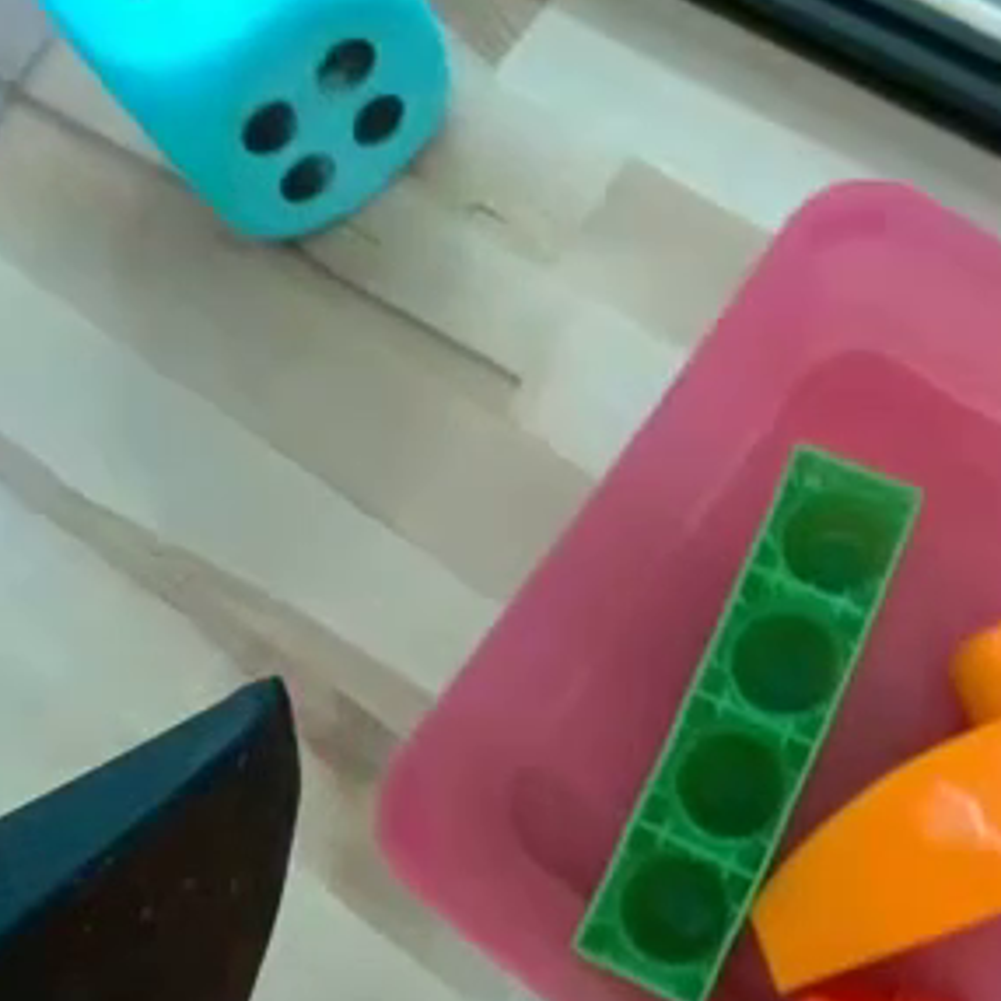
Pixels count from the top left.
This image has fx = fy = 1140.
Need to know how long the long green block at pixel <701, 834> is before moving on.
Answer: 5 inches.
